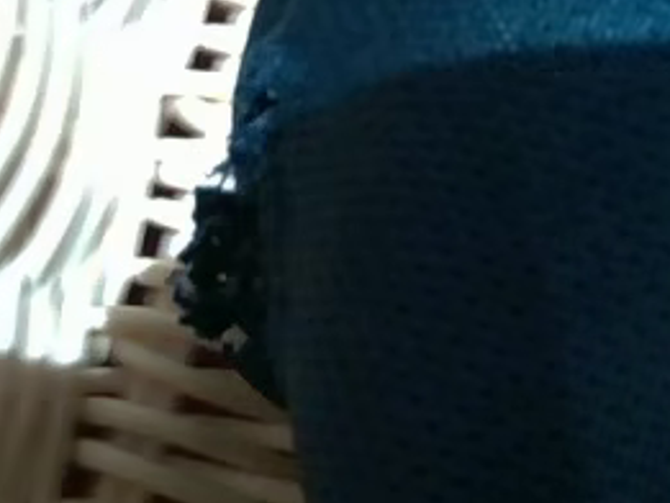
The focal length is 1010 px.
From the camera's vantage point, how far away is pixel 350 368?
0.06m

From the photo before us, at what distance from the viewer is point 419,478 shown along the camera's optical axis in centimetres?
5.9

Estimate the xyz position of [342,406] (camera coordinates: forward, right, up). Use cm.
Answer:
(6.1, 0.1, -1.0)

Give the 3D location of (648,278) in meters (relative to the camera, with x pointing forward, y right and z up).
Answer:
(0.058, 0.018, -0.002)

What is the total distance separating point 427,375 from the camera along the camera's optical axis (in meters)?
0.06

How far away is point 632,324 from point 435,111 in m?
0.02

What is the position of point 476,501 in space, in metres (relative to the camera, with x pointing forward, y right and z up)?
(0.058, 0.008, -0.015)

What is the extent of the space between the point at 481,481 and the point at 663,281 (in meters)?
0.02

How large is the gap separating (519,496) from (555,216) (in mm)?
16

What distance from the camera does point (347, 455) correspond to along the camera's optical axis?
61mm

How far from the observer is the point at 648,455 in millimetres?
58

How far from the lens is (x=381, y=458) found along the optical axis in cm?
6.0

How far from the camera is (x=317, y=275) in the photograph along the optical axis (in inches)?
2.49

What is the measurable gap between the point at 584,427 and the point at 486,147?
17mm

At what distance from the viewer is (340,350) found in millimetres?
62

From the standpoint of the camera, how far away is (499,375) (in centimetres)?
5.8
